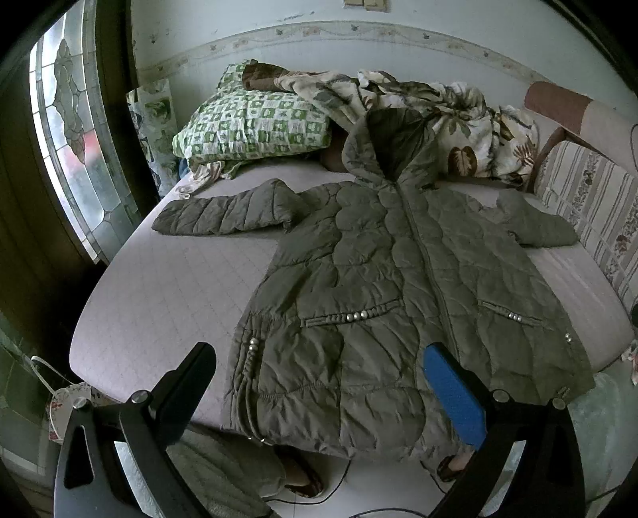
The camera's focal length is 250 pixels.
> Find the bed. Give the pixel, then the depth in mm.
[168, 287], 412 mm
